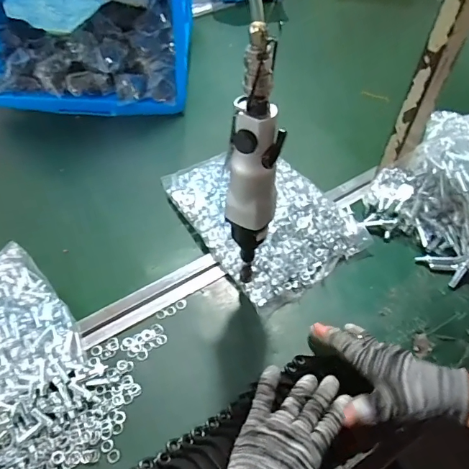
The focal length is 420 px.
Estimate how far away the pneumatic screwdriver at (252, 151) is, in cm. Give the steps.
Edges: (271, 37), (241, 280)
Real span parallel to the image plane ≈ 23.3 cm
Apparent span = √((271 - 241)² + (280 - 37)²) = 245 px
Distance = focal length × real span / apparent span = 420 × 23.3 / 245 = 39.9 cm
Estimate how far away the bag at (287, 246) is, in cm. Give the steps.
Edges: (213, 156), (320, 281)
Real span parallel to the image plane ≈ 23.9 cm
Apparent span = √((320 - 213)² + (281 - 156)²) = 165 px
Distance = focal length × real span / apparent span = 420 × 23.9 / 165 = 60.8 cm
